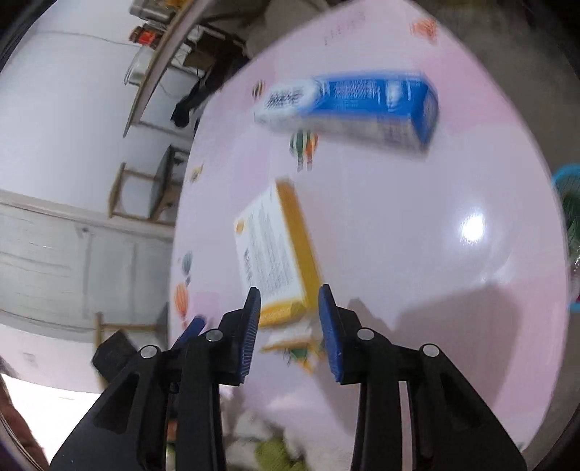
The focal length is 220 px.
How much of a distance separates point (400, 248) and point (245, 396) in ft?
0.764

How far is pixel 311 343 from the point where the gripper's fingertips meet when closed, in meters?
0.064

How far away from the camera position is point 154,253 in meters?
1.559

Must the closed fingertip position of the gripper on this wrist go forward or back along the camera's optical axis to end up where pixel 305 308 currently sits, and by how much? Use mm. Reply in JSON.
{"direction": "forward", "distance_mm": 28}

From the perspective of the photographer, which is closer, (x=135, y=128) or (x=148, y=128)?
(x=148, y=128)

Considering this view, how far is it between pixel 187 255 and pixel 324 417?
354 millimetres

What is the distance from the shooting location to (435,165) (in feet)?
0.400

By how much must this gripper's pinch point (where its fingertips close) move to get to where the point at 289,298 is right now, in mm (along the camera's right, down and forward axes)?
(0, 9, 38)

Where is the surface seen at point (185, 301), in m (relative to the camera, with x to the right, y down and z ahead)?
(-0.187, 0.114, 0.367)

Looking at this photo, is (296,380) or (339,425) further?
(296,380)

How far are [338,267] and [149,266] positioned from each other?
5.803 ft

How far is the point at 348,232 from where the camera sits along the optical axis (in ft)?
0.544

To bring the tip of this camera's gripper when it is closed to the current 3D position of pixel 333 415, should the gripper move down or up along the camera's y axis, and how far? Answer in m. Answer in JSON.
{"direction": "down", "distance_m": 0.107}

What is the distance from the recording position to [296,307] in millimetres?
158

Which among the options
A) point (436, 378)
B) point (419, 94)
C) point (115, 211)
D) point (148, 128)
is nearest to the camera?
point (436, 378)

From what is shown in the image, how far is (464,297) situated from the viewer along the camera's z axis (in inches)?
3.85

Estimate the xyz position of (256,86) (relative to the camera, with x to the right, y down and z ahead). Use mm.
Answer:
(-58, -287, 342)

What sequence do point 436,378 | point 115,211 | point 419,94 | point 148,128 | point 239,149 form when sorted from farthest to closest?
point 115,211
point 148,128
point 239,149
point 419,94
point 436,378

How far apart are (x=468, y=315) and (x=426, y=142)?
4.71 inches

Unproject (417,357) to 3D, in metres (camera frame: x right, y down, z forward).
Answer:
(0.046, 0.042, 0.061)

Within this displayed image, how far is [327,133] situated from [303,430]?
288 millimetres

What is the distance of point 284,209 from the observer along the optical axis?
18.6 cm

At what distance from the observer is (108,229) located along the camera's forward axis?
1.285 meters

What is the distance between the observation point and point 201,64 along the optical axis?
1.134 m

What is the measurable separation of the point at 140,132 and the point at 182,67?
0.559 metres

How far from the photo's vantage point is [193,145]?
530 millimetres

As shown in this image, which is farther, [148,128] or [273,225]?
[148,128]
